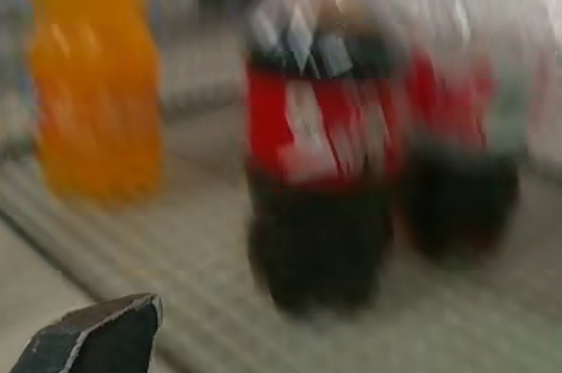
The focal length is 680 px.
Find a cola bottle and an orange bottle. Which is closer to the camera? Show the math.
Cola bottle: pixel (326, 55), depth ≈ 23.3 cm
Orange bottle: pixel (93, 62), depth ≈ 32.0 cm
Comparison: 23.3 < 32.0
Closer: cola bottle
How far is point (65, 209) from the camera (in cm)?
35.5
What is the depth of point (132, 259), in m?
0.321
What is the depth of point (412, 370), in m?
0.266
